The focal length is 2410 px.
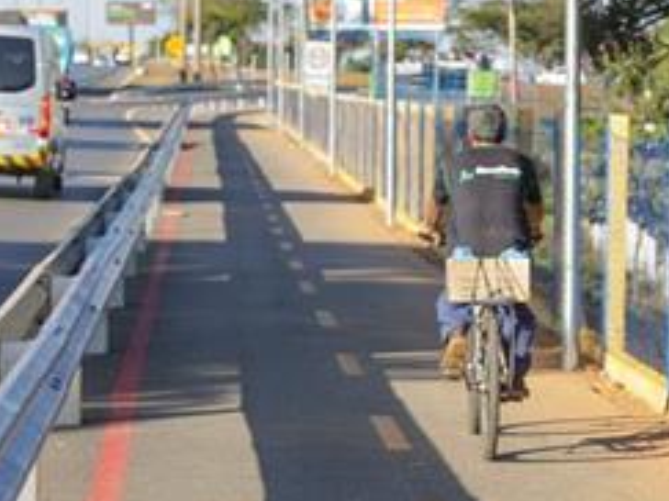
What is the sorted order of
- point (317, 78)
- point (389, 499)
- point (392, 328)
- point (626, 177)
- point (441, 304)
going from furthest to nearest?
point (317, 78) → point (392, 328) → point (626, 177) → point (441, 304) → point (389, 499)

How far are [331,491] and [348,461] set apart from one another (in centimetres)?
93

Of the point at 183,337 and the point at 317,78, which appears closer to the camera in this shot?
the point at 183,337

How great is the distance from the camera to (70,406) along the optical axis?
1295 centimetres

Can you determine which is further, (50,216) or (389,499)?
(50,216)

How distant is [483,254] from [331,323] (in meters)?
6.71

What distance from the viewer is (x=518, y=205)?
1253 centimetres

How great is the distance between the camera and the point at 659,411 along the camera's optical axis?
13867 millimetres

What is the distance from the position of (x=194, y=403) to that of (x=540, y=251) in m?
7.60

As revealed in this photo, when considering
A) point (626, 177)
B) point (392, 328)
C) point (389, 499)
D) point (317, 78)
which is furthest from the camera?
point (317, 78)

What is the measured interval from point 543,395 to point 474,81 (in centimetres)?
5735

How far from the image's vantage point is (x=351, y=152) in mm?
46854

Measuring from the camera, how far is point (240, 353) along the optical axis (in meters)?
16.7

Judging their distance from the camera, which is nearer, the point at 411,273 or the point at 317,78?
the point at 411,273

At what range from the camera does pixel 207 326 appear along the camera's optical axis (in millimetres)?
18675

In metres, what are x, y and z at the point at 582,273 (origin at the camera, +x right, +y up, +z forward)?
(1.76, -0.17, 17.07)

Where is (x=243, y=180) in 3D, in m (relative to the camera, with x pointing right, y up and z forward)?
(-1.77, 1.37, 47.03)

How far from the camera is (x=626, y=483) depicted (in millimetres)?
11546

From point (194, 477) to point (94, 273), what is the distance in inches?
112

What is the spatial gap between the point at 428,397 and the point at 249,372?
1524mm

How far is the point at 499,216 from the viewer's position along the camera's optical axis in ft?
40.9

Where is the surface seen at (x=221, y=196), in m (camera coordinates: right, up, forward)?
(-1.89, 0.90, 40.59)

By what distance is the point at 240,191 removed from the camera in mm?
42672
